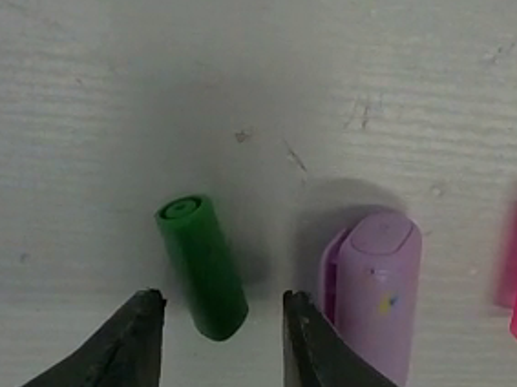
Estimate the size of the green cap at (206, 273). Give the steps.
Physical size ≈ 3.3 cm
Opposite edges: (179, 200), (230, 335)
Apparent size = √((230 - 179)² + (335 - 200)²) = 144 px
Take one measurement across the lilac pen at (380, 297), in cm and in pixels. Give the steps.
Physical size ≈ 2.0 cm
Opposite edges: (319, 291), (416, 301)
Apparent size = √((416 - 319)² + (301 - 291)²) = 98 px
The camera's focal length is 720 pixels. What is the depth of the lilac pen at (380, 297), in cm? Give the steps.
Depth = focal length · physical size / apparent size = 720 · 2.0 / 98 = 14.7 cm
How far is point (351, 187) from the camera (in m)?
0.152
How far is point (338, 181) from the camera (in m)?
0.151
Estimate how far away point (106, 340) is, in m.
0.109
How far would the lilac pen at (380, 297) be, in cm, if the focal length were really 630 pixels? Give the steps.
Depth = focal length · physical size / apparent size = 630 · 2.0 / 98 = 12.9 cm
